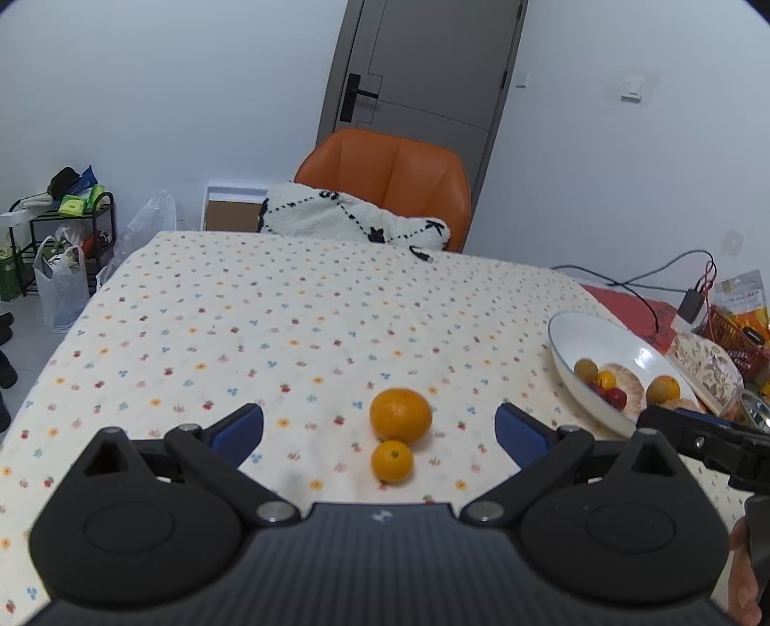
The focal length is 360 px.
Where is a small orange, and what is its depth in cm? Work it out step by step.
Pixel: (391, 457)
Endpoints: (371, 461), (413, 461)
Apparent size = 413 − 371 = 42 px
True size ≈ 2.3 cm
Depth = focal length × true size ÷ apparent size = 360 × 2.3 ÷ 42 = 19.7 cm
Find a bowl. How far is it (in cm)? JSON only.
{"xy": [578, 335], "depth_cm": 36.3}
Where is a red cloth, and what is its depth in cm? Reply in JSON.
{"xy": [626, 307], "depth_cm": 57.6}
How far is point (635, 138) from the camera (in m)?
0.833
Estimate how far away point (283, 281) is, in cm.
37.1
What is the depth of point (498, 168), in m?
1.604
